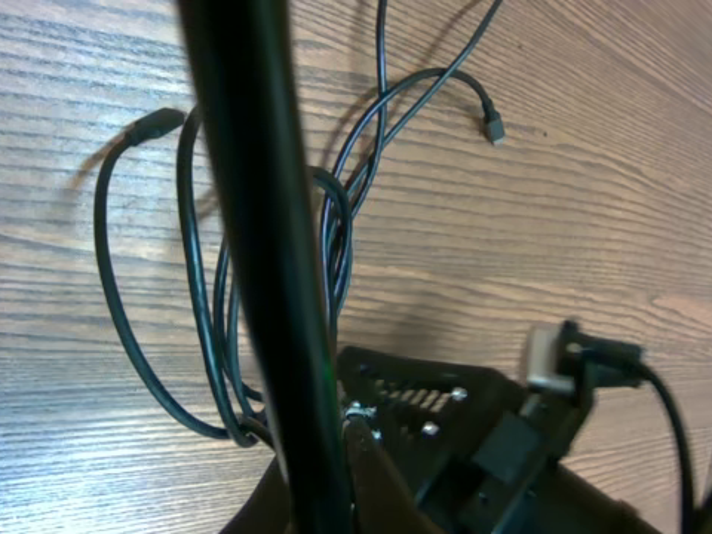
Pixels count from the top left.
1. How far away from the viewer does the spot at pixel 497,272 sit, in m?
0.374 m or so.
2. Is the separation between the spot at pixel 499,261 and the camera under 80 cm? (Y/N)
Y
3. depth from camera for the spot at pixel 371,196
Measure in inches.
About 11.8 in.
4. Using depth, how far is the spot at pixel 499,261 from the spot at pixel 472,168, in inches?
Somewhere around 3.0 in.
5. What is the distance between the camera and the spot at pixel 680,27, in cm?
Roughly 47.2 cm.
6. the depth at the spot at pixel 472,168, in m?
About 0.344 m.
